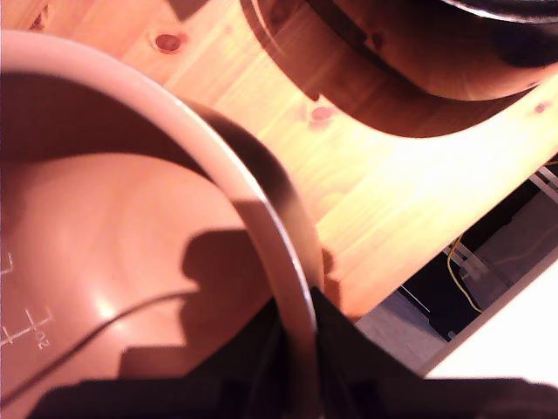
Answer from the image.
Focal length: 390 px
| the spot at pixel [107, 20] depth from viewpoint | 35.9cm. |
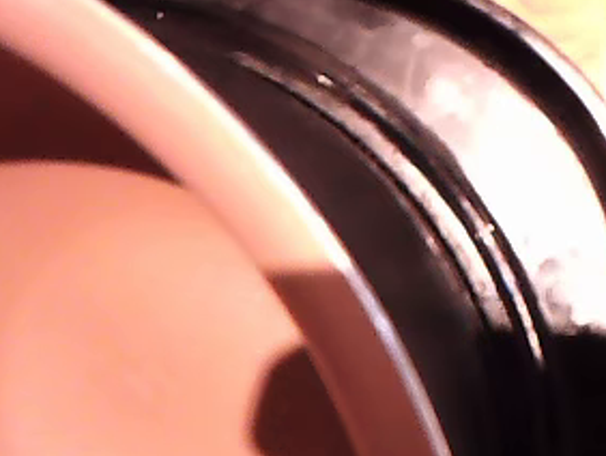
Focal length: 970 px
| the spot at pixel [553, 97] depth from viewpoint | 18.8cm. |
